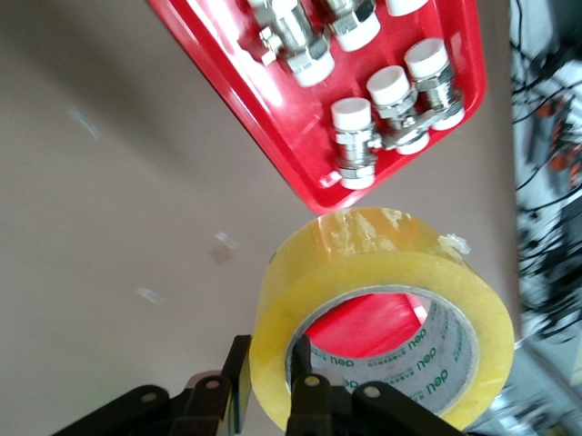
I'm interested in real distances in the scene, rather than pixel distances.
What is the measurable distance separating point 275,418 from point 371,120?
0.33 meters

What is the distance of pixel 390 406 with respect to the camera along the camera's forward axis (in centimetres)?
10.2

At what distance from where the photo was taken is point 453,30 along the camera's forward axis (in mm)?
378

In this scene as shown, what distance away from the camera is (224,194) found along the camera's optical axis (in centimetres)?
42.0

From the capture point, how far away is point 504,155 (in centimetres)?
54.8

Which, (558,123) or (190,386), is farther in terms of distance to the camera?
(558,123)

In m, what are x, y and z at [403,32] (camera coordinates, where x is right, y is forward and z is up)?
(0.117, 0.373, 0.203)

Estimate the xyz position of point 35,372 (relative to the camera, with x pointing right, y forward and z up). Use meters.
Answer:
(-0.363, 0.491, -0.212)

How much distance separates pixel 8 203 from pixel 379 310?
56.5cm

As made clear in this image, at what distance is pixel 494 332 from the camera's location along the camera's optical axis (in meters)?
0.14

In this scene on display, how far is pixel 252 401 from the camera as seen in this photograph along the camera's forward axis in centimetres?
74.1

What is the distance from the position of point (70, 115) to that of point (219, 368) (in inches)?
19.23

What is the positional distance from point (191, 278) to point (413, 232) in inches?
15.55

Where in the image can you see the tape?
[383, 300]

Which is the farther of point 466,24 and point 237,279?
point 237,279

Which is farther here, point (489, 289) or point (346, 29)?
point (346, 29)

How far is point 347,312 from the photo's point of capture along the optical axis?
0.62m

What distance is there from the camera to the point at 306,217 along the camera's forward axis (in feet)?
1.60
